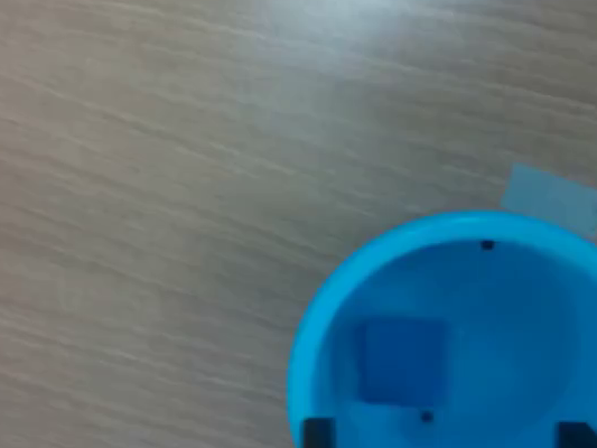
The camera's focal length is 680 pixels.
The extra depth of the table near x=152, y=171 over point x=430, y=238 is 89mm.
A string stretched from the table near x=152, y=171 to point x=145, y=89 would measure 31mm.
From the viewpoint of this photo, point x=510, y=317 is 245mm away.
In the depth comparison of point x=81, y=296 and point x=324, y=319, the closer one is point x=324, y=319.
